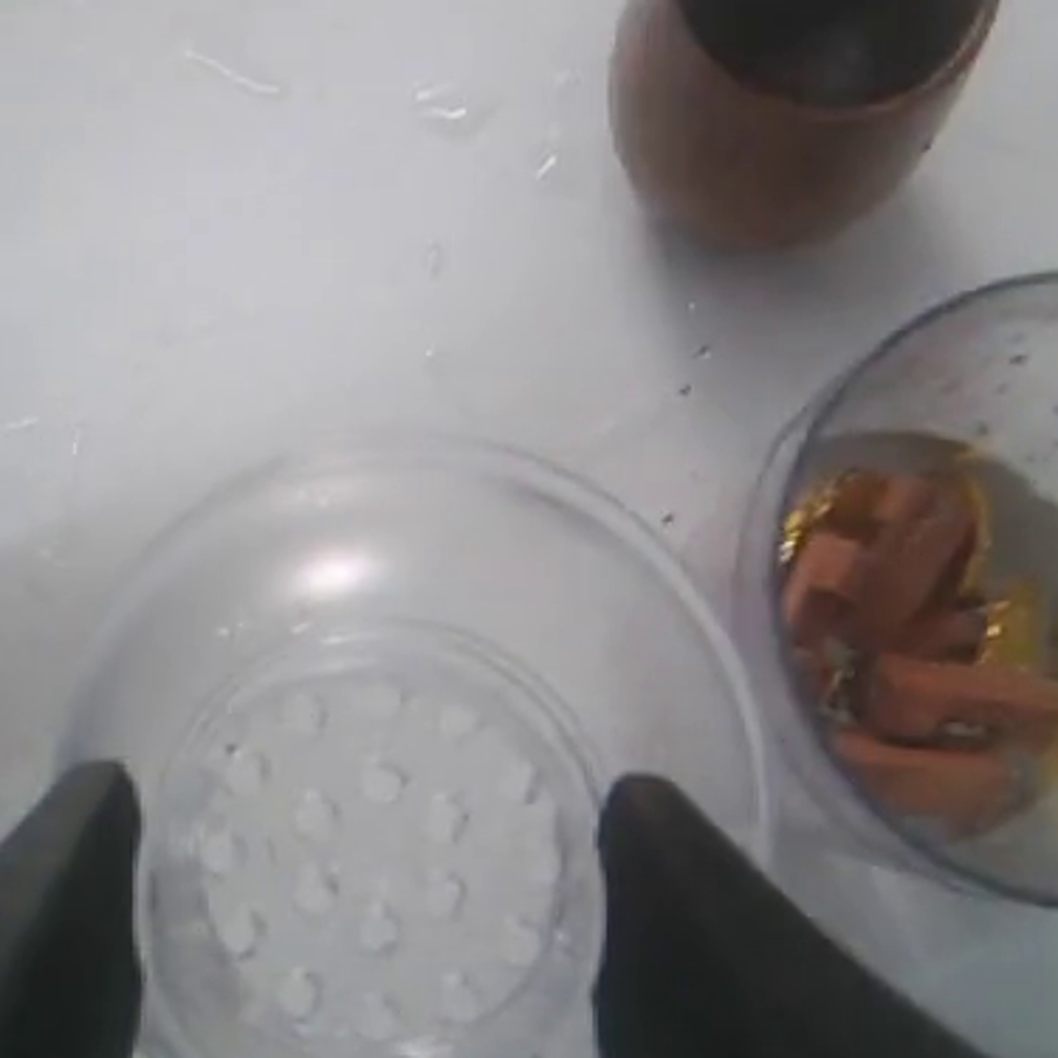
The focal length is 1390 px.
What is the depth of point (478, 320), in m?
0.348
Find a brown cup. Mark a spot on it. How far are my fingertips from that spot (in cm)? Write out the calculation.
Where the fingertips would meet: at (369, 931), depth ≈ 12.0 cm
Brown cup: at (791, 57), depth ≈ 32.0 cm
Ahead = object depth - fingertip depth = 32.0 - 12.0 = 20.0 cm
Right of the fingertips ≈ 9.9 cm
Down from the fingertips ≈ -14.4 cm
Straight-line distance = √(ahead² + right² + down²) = √(20.0² + 9.9² + (-14.4)²) = 26.6 cm
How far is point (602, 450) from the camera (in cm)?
33.9
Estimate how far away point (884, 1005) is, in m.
0.083
